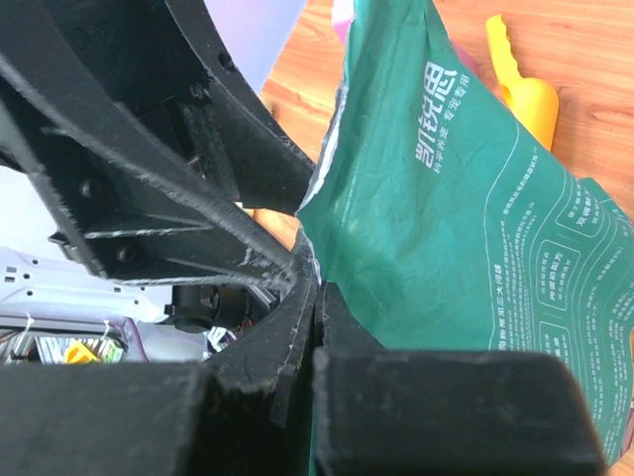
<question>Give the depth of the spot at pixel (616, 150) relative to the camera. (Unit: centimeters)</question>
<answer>That's 40 cm.</answer>
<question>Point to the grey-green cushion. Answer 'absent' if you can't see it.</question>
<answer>absent</answer>
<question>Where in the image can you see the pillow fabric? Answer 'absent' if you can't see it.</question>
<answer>absent</answer>
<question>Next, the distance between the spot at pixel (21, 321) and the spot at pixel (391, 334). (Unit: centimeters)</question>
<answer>approx 75 cm</answer>
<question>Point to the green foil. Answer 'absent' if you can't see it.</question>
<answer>(475, 228)</answer>
